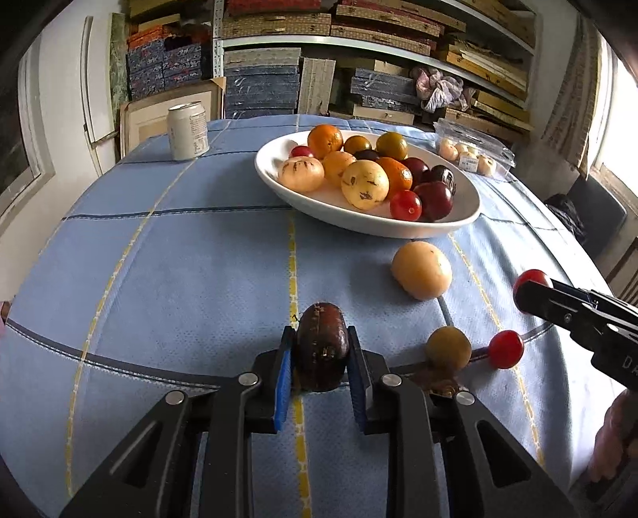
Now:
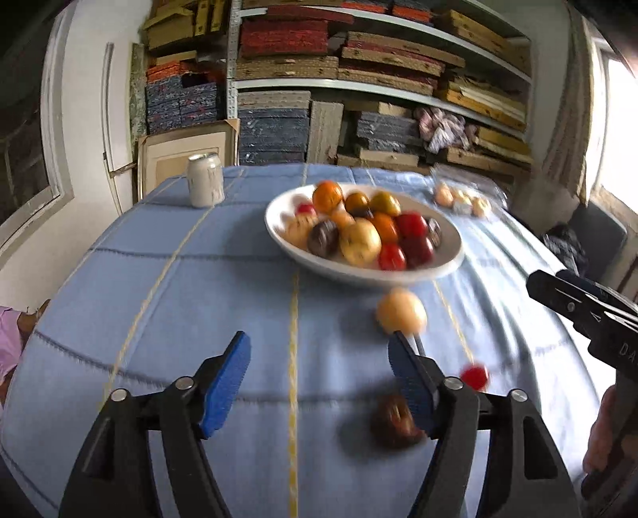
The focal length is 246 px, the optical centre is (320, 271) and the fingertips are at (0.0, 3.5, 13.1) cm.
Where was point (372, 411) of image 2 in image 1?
[396, 393]
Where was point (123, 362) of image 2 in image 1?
[92, 342]
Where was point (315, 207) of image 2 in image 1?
[312, 150]
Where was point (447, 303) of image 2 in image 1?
[467, 260]
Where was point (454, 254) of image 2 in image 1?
[473, 206]
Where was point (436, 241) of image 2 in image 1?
[451, 191]
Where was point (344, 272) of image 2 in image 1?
[350, 218]
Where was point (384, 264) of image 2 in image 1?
[397, 209]
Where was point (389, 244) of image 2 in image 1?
[401, 188]
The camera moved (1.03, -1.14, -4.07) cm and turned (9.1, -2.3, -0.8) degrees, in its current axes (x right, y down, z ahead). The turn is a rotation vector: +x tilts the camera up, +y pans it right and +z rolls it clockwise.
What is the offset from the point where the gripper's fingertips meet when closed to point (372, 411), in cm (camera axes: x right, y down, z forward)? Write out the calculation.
Same point in image 1: (396, 393)
Lens distortion: noticeable, but triangulation still works here
With the camera's turn undone = (396, 393) rotated by (-9.1, 2.3, 0.8) degrees = (413, 450)
Parallax in x = 413 − 372 = 41 px
Pixels from centre = 413 − 320 = 93 px
Depth = (focal length × move right − pixels from centre × move ahead) / parallax = (246 × 1.03 − 93 × (-4.07)) / 41 = (253.38 − (-378.51)) / 41 = 631.89 / 41 = 15.4 cm
Right of the camera ≈ 3.8 cm
Down from the camera ≈ 10.1 cm
From the fingertips = (right, down, depth) − fingertips = (3.8, 10.1, 15.4) − (0.0, 3.5, 13.1) = (3.8, 6.6, 2.3) cm
Between the fingers? no
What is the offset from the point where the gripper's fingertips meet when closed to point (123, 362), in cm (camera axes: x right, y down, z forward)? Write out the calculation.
Same point in image 1: (92, 342)
Lens distortion: too large to triangulate
Depth ≈ 15.2 cm
Right of the camera ≈ -17.2 cm
Down from the camera ≈ 8.0 cm
From the fingertips = (right, down, depth) − fingertips = (-17.2, 8.0, 15.2) − (0.0, 3.5, 13.1) = (-17.2, 4.5, 2.1) cm
Between the fingers? no
